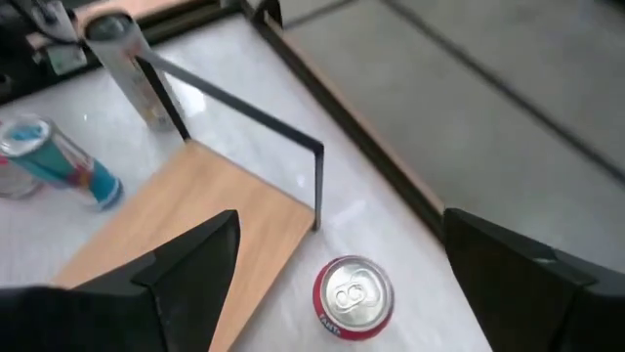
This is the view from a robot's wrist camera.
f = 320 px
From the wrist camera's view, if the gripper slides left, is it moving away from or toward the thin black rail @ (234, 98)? Toward.
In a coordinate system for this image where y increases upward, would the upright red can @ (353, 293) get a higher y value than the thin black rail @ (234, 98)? No.
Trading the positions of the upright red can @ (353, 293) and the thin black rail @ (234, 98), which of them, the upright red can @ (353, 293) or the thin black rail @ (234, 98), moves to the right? The thin black rail.
